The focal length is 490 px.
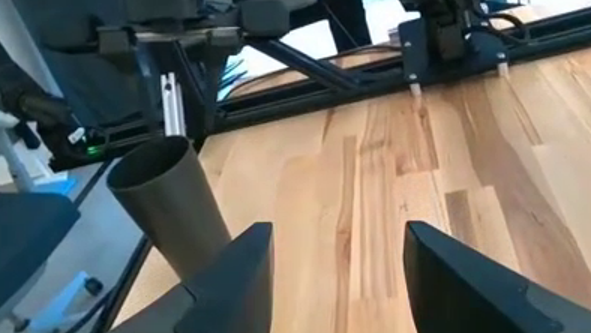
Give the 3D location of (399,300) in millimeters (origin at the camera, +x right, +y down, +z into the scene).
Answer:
(80, 103, 375)

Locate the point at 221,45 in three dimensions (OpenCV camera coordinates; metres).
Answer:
(-0.059, -0.096, 0.386)

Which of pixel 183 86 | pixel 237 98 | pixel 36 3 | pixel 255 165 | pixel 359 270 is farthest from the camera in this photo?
pixel 36 3

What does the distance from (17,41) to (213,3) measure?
2891 millimetres

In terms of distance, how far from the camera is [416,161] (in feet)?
1.680

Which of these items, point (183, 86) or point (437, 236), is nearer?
point (437, 236)

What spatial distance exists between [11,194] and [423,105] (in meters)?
1.458

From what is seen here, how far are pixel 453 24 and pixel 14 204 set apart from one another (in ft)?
4.670

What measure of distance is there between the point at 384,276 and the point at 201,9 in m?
0.254

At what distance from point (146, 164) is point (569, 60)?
493mm

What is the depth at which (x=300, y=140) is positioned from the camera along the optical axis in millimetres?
625

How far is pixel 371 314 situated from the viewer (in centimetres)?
37.3

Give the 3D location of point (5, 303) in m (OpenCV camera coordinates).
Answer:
(-0.731, 0.345, 1.223)

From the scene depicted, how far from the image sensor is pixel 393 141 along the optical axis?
1.818 ft

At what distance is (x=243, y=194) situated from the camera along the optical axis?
56.7cm

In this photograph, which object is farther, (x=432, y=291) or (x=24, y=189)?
(x=24, y=189)

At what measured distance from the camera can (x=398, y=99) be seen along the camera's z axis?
2.054 feet

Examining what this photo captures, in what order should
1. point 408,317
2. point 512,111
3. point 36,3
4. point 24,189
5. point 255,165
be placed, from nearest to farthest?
point 408,317, point 512,111, point 255,165, point 24,189, point 36,3

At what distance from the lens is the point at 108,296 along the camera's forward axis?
1.618ft

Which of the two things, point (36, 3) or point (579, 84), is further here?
point (36, 3)

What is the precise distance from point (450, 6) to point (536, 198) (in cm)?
28.1

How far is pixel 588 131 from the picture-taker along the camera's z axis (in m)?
0.461

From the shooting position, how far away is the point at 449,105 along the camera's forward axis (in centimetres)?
57.6
